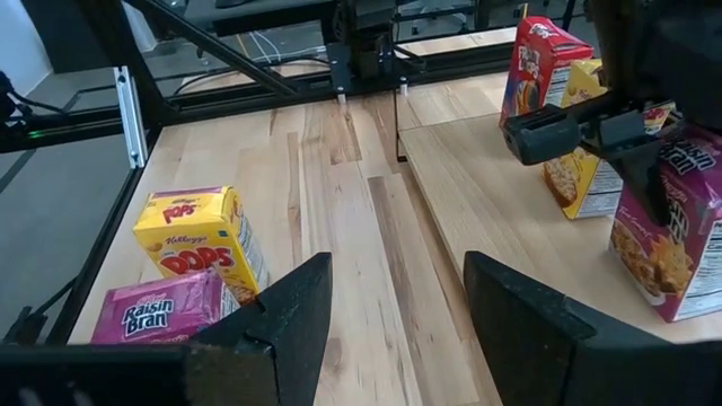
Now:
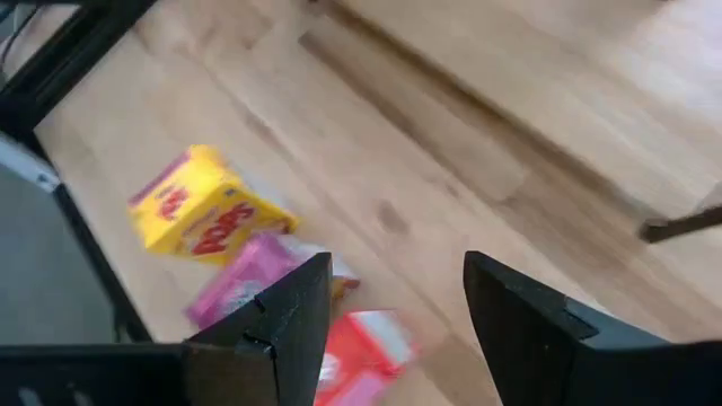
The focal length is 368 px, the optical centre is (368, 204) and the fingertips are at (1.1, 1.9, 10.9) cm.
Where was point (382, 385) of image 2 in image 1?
out of view
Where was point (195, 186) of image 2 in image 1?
[204, 210]
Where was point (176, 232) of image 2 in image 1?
[163, 234]
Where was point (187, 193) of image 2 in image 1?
[194, 211]
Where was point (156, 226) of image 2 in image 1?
[154, 219]
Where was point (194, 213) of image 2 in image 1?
[186, 229]
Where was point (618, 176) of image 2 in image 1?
out of view
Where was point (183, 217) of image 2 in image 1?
[176, 225]
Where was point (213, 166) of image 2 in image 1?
[228, 207]
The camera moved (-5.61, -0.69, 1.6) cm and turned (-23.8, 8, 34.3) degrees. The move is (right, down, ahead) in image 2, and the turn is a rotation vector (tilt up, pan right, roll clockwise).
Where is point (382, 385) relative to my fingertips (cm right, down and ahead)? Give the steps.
Match in image 1: out of view, so can't triangulate
Estimated depth: about 18.2 cm
Right of the camera = (x - centre x) * depth / focal length = (382 - 368) * 18.2 / 368 = 0.7 cm
Down from the camera = (y - centre y) * depth / focal length = (385 - 204) * 18.2 / 368 = 9.0 cm
From the fingertips = (right, down, depth) - fingertips = (0.7, 9.0, 18.2) - (1.1, 1.9, 10.9) = (-0.4, 7.1, 7.3) cm
Between the fingers? no
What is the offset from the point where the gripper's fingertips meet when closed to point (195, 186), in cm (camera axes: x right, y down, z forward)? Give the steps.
Match in image 1: (204, 210)
Lens distortion: small
Without the rotation = (204, 210) rotated by (23.8, -8, -34.3) degrees = (125, 175)
Parallax in x = 125 - 195 = -70 px
Pixels from centre = 125 - 368 = -243 px
Depth = (focal length * move right - pixels from centre * move ahead) / parallax = (368 * (-5.61) - (-243) * 1.6) / (-70) = (-2064.48 - (-388.8)) / (-70) = -1675.68 / (-70) = 23.9 cm
Right of the camera = (x - centre x) * depth / focal length = (195 - 368) * 23.9 / 368 = -11.2 cm
Down from the camera = (y - centre y) * depth / focal length = (186 - 204) * 23.9 / 368 = -1.2 cm
From the fingertips = (right, down, depth) - fingertips = (-11.2, -1.2, 23.9) - (1.1, 1.9, 10.9) = (-12.3, -3.1, 13.0) cm
Between the fingers? no
